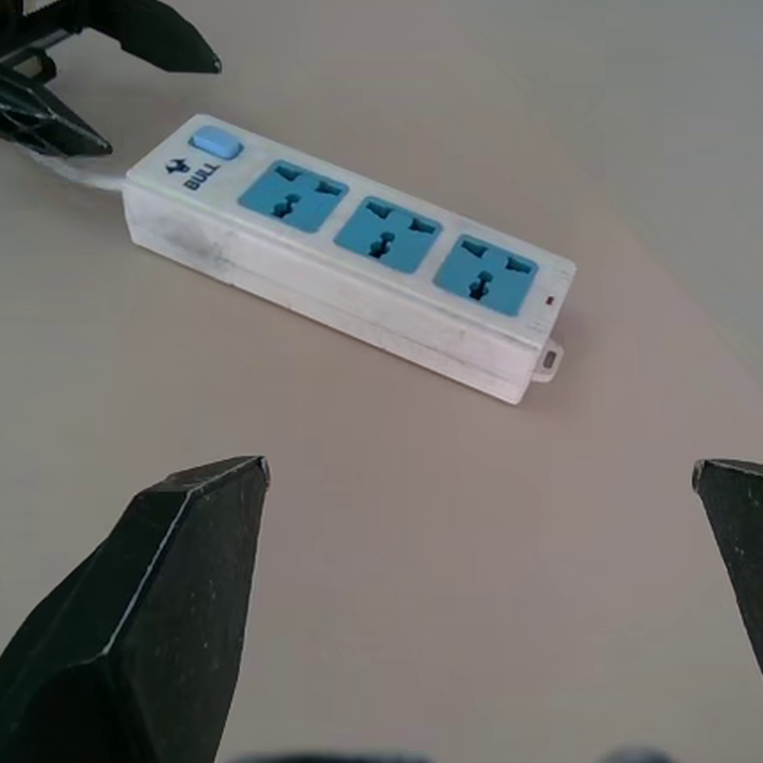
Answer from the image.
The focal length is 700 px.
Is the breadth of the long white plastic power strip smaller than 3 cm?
No

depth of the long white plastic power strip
27.3 cm

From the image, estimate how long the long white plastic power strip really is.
17.8 cm

